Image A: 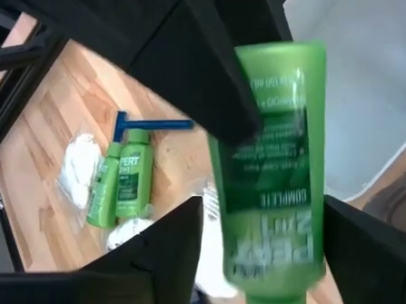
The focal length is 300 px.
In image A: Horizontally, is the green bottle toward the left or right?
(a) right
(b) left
b
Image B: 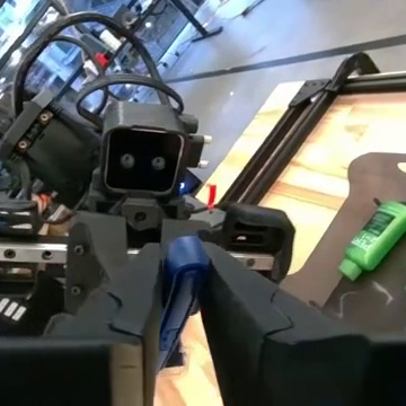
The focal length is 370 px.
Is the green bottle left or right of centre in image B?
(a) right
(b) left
a
